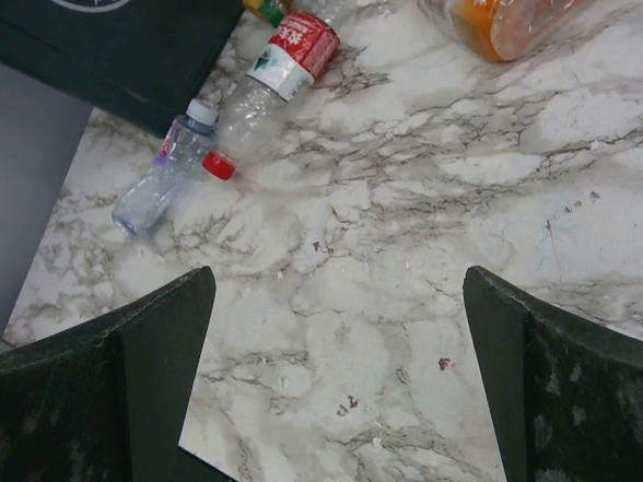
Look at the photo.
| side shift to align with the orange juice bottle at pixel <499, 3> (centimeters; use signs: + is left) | -10.9 |
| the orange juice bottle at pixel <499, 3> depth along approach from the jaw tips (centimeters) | 22.6 |
